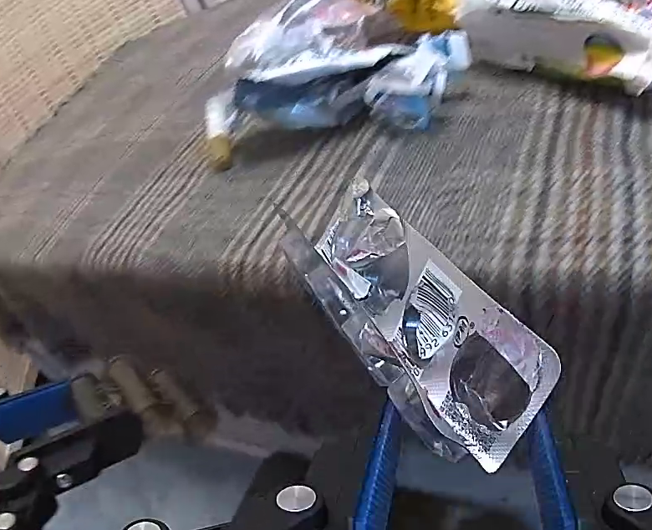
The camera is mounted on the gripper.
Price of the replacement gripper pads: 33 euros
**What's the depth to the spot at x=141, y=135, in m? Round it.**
0.40m

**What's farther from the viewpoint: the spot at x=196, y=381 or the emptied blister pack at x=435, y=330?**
the spot at x=196, y=381

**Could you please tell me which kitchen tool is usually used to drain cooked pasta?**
A colander

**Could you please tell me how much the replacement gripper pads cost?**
The replacement gripper pads cost 33 euros.

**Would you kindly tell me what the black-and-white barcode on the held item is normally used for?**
It is normally scanned to identify a product, for example at a checkout.

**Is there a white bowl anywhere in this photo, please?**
No, there is no white bowl in view.

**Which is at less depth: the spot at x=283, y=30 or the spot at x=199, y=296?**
the spot at x=199, y=296

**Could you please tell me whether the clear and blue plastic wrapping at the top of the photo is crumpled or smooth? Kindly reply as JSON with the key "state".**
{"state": "crumpled"}

